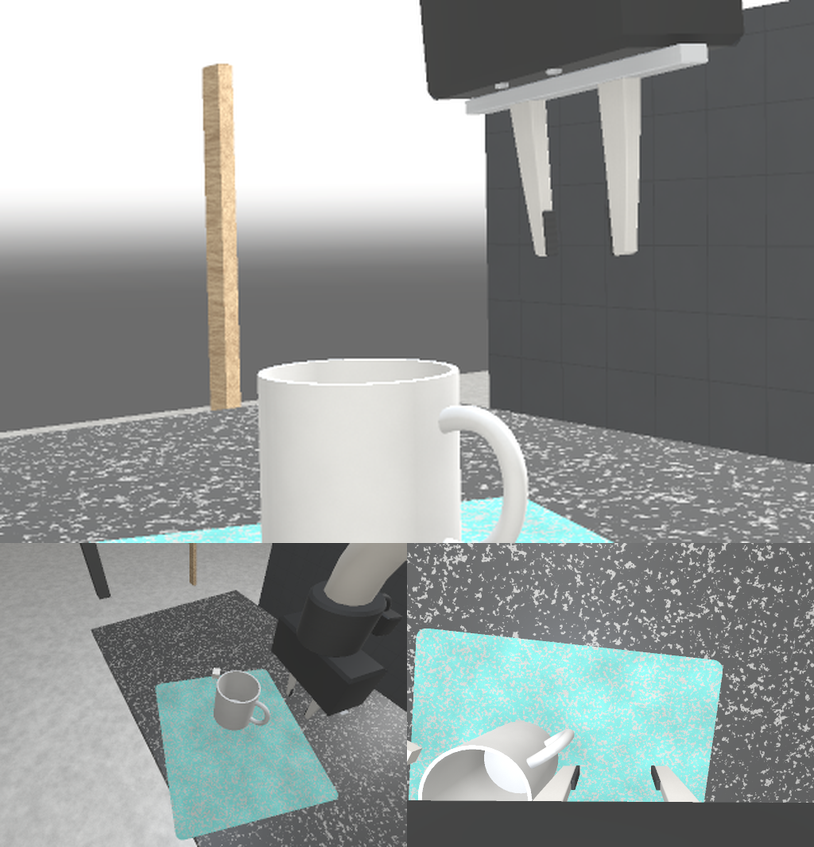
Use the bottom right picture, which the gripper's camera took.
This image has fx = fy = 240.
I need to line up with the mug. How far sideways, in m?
Left 0.137 m
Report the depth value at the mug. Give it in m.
0.275 m
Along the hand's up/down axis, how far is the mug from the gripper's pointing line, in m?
Down 0.066 m
